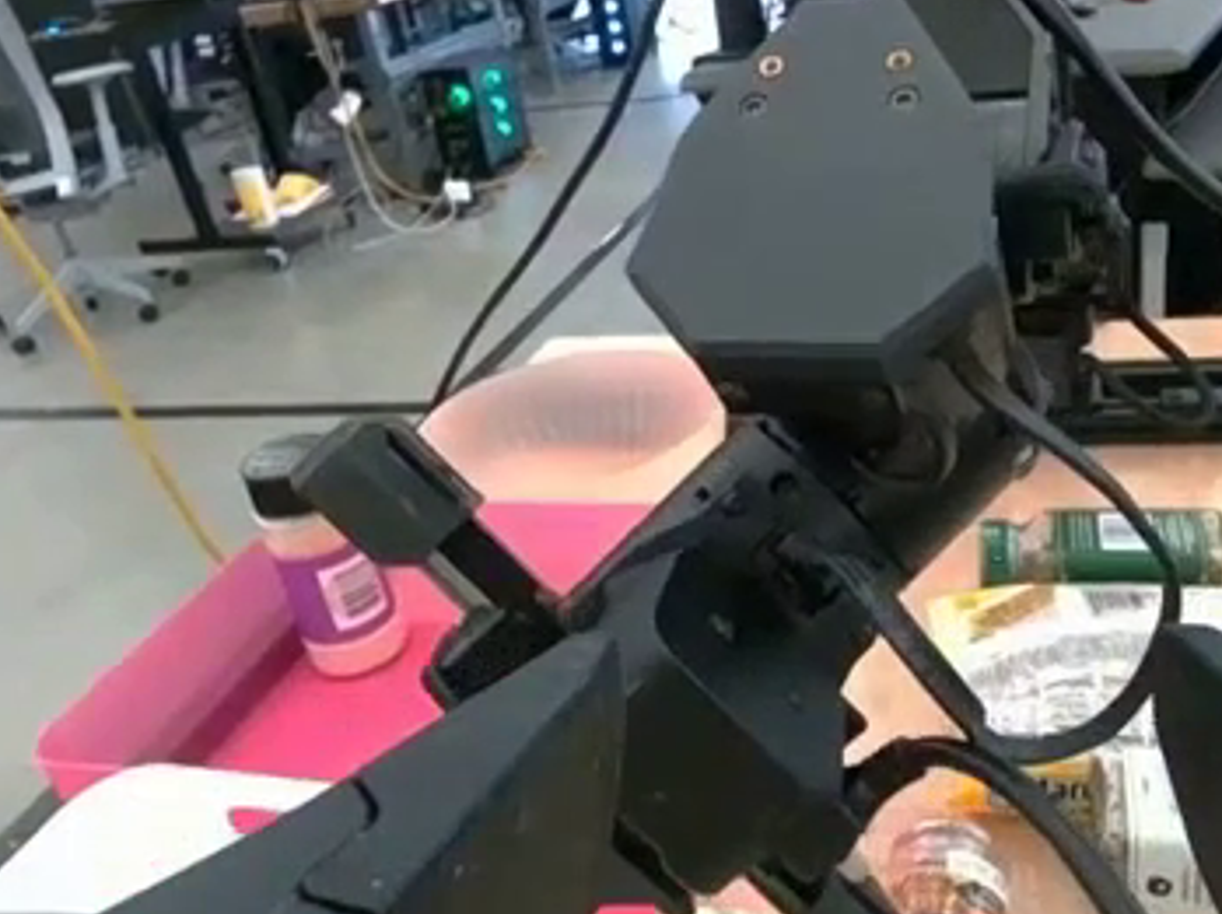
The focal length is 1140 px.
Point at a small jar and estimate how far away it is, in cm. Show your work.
Position in the image: (351, 625)
Opposite edges: (268, 442), (369, 669)
Size in pixels = sqrt((369 - 268)^2 + (669 - 442)^2) = 248 px
Actual size ≈ 11.7 cm
Depth = focal length * actual size / size in pixels = 1140 * 11.7 / 248 = 53.8 cm
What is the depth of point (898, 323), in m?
0.183
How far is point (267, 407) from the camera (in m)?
2.993
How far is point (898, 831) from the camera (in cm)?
42.0
